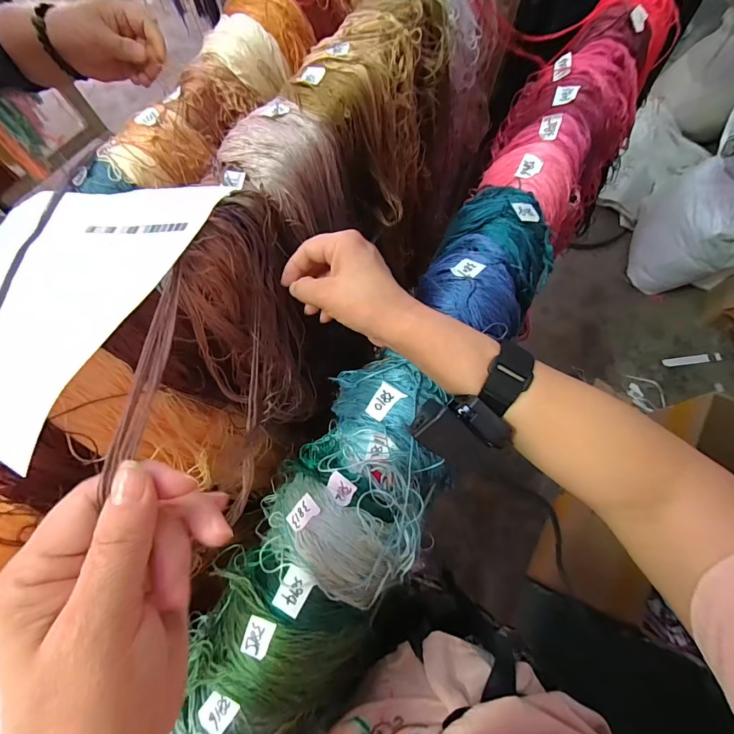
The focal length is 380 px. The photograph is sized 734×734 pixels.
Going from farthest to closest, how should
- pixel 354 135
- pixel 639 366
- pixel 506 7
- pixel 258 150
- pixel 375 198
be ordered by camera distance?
pixel 639 366
pixel 506 7
pixel 375 198
pixel 354 135
pixel 258 150

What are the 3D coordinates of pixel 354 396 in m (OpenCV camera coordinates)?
(-0.011, 0.024, 0.315)

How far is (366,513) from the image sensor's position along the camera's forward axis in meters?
0.276

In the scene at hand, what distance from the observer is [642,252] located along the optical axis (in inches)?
48.21

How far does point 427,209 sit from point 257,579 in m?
0.501

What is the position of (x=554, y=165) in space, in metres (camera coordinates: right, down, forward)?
(0.171, -0.184, 0.347)

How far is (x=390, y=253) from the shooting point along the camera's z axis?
54.0 cm

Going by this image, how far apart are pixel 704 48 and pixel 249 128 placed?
5.022 ft

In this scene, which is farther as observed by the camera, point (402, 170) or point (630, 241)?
point (630, 241)

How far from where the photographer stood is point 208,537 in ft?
0.496

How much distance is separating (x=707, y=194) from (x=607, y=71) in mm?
926

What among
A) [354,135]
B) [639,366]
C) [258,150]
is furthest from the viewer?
[639,366]

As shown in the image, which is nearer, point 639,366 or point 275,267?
point 275,267

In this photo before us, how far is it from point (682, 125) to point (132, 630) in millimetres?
1731

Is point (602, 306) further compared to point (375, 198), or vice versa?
point (602, 306)

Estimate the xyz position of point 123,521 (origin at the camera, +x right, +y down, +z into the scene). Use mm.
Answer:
(-86, 54, 133)

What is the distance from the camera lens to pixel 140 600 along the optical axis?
0.436 feet

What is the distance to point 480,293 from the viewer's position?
31.6 centimetres

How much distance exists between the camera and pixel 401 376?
301 mm

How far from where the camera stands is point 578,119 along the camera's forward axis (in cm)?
35.7

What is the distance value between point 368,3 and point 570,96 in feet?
0.682

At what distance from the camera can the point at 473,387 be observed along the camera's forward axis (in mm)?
254

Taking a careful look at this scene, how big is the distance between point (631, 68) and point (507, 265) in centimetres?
24.5
